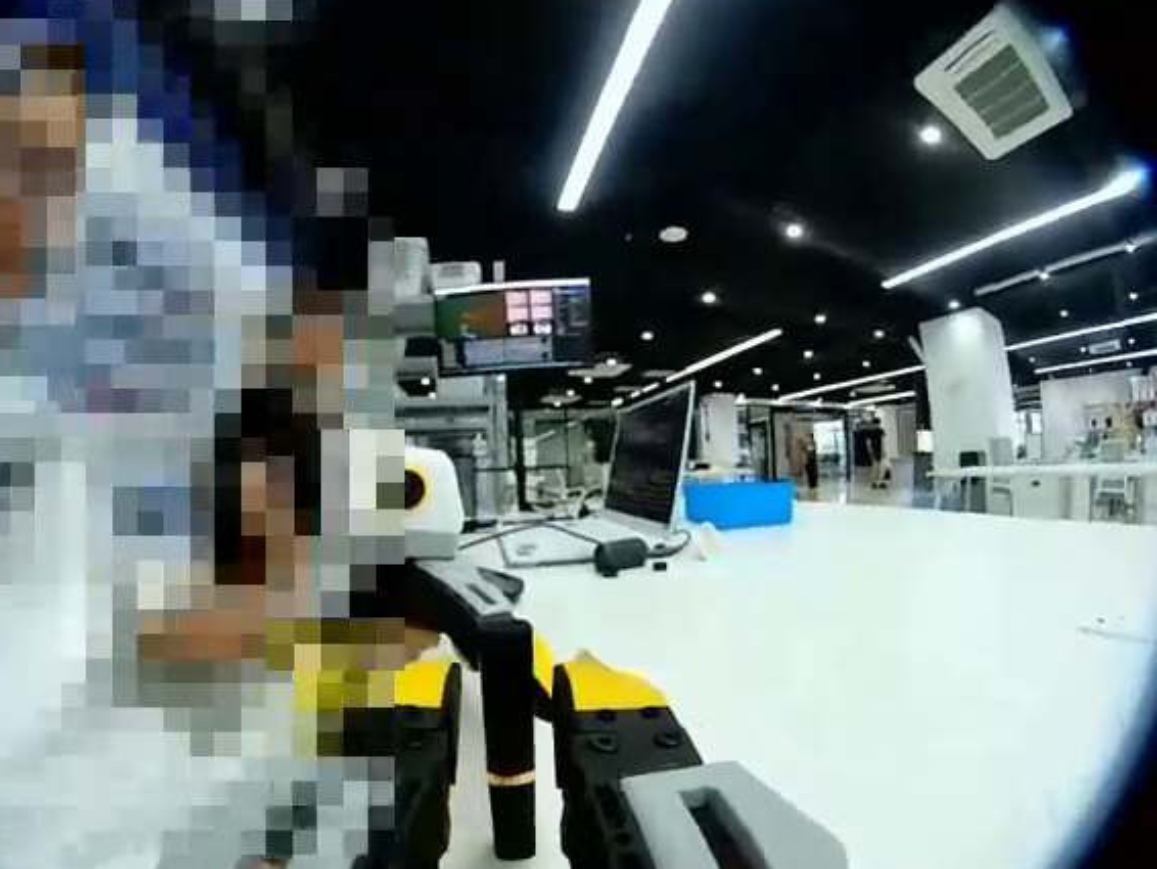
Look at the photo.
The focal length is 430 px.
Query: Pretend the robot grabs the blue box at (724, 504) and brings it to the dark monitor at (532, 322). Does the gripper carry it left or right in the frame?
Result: left
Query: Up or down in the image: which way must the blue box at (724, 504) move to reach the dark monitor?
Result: up
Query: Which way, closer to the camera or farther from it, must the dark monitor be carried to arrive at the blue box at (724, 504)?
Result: closer
